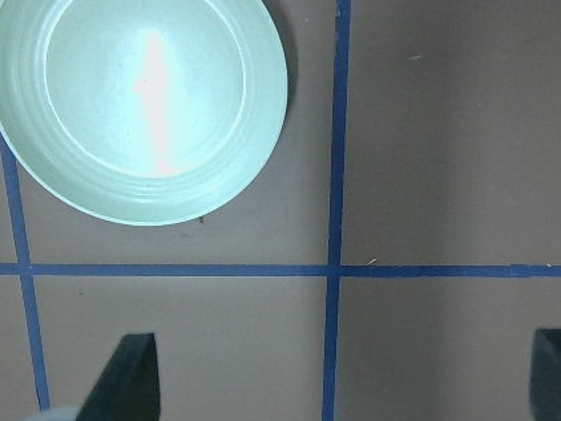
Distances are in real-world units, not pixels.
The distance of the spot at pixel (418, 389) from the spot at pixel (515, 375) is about 3.2 in.
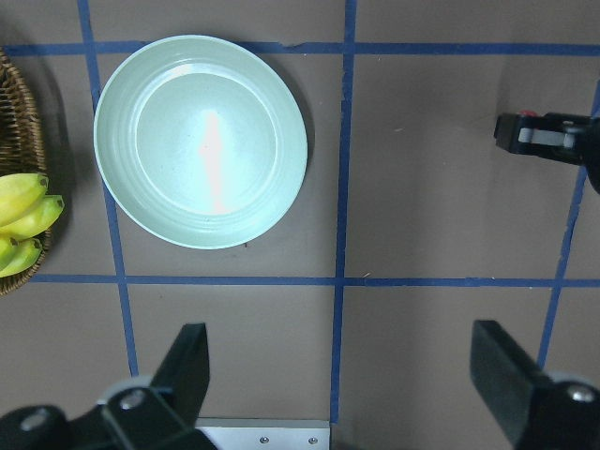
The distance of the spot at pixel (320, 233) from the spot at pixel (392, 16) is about 8.5 in.
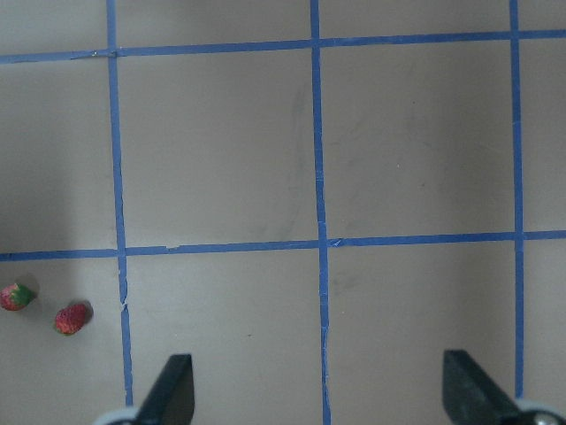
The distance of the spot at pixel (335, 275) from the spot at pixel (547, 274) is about 10.1 in.
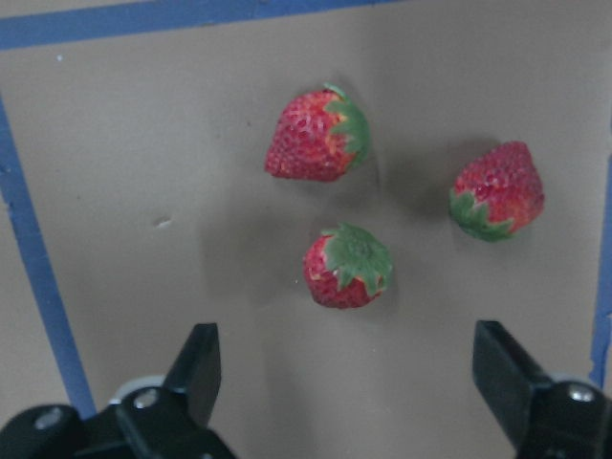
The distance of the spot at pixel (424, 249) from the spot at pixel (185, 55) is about 4.7 in.
